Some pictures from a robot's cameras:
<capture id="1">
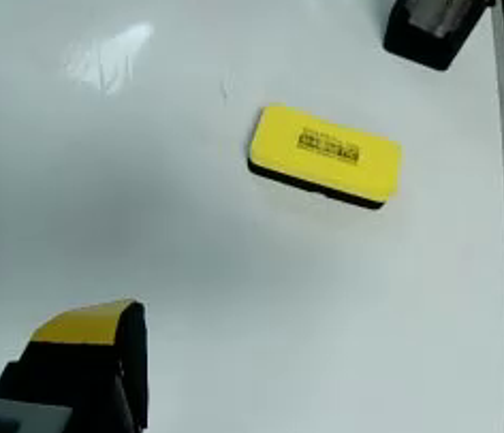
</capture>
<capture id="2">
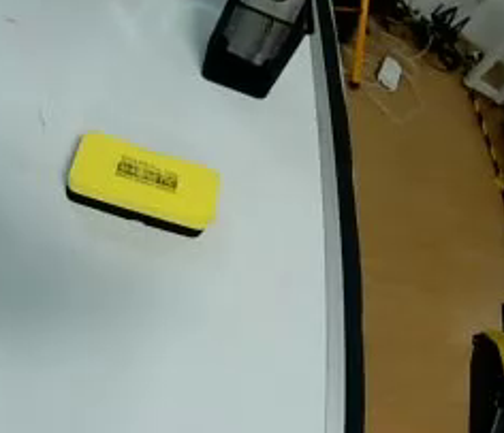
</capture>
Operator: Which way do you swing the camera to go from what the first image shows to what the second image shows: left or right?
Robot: right
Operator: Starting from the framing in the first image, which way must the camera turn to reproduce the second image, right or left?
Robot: right
